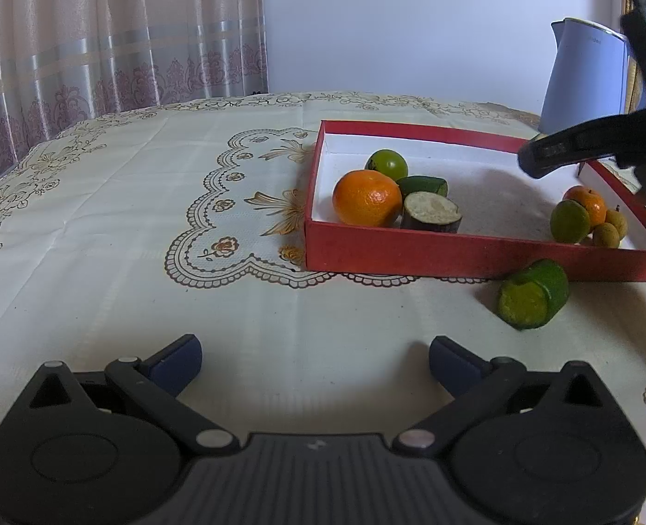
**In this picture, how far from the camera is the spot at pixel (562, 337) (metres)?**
Around 0.153 m.

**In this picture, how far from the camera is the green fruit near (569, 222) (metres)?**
Around 0.204 m.

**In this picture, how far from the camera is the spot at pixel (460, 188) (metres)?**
Around 0.274 m.

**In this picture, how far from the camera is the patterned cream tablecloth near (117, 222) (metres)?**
Around 0.232 m.

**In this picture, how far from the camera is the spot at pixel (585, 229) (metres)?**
Around 0.201 m.

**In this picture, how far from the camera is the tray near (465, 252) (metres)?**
Around 0.173 m.

